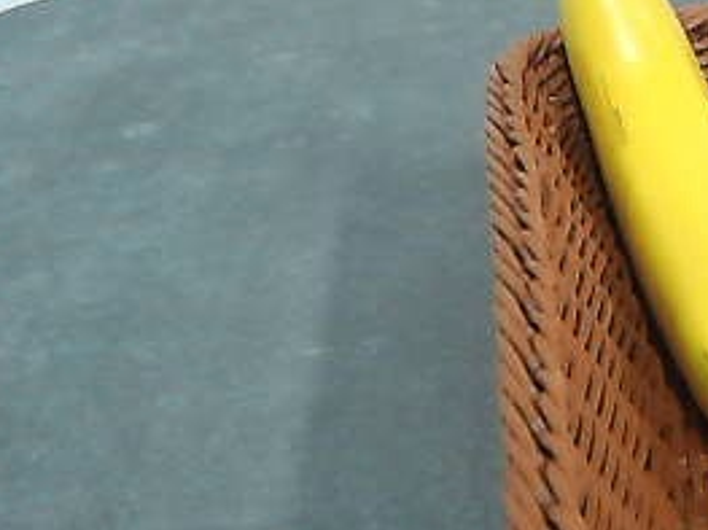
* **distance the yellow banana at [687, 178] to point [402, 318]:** 108 mm.
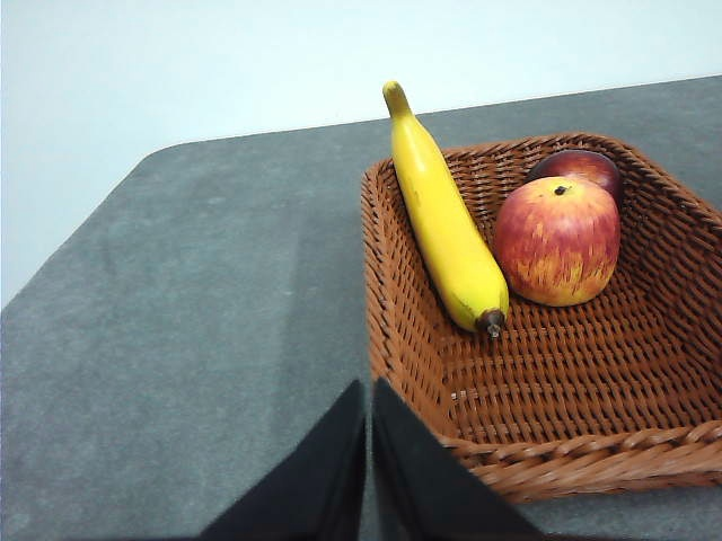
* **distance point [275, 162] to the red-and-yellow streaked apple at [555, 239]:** 412 mm.
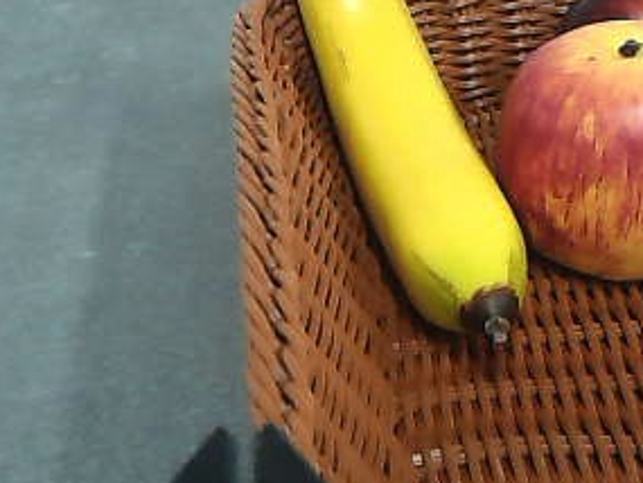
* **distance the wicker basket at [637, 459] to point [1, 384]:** 184 mm.
